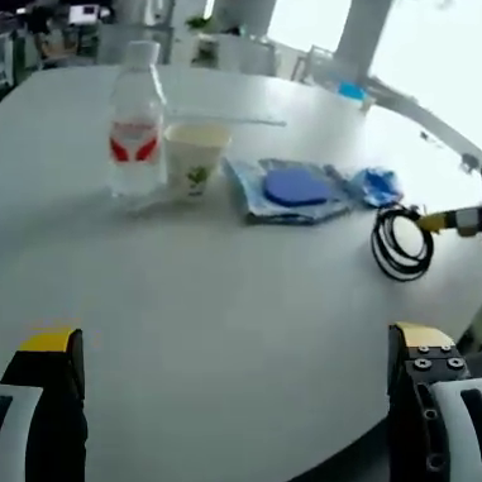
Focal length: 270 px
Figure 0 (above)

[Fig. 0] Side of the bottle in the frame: left.
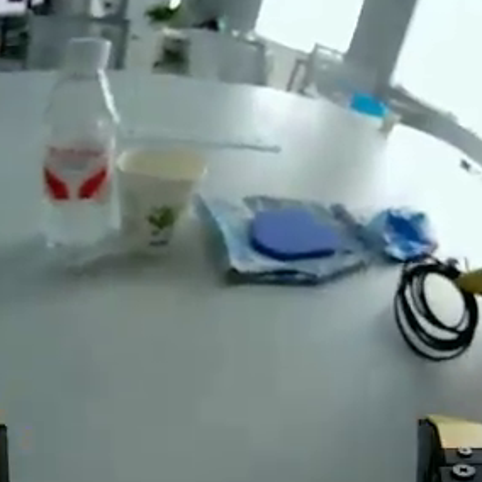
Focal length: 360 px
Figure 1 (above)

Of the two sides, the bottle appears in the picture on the left.
